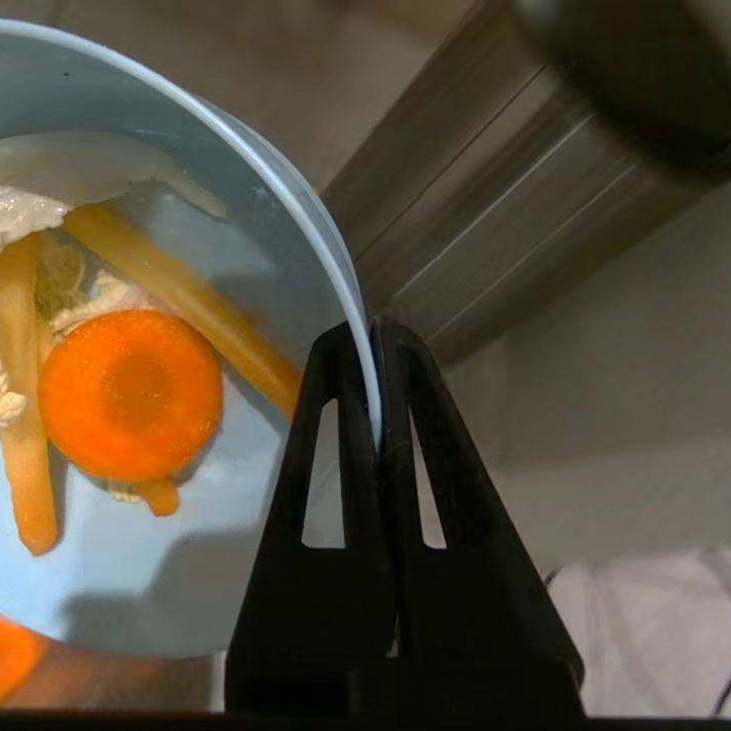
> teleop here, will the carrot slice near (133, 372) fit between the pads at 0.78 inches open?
Nope.
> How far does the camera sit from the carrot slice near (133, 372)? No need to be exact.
About 6 inches from the camera.
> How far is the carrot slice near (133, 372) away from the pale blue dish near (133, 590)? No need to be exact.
Around 2 inches, point to point.
